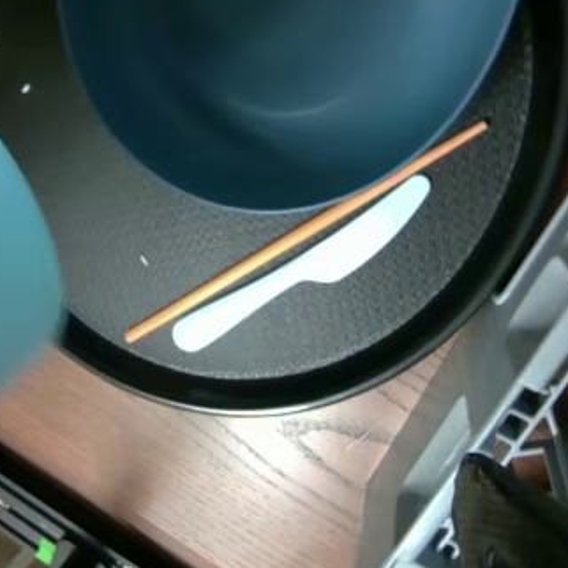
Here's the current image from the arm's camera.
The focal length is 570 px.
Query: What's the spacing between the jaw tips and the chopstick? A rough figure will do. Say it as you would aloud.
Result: Twenty-two centimetres
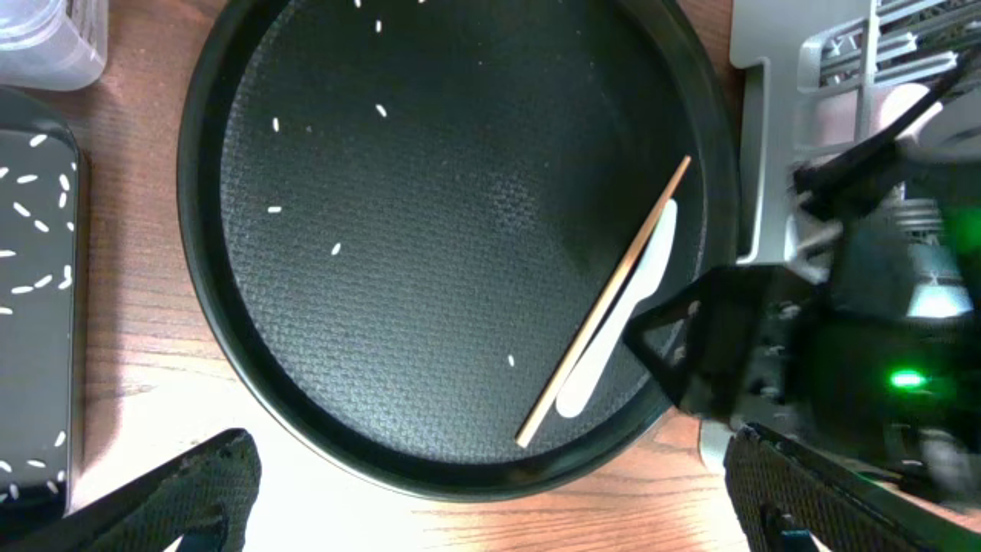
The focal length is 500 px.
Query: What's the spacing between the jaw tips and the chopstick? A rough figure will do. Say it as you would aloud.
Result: Twenty-eight centimetres
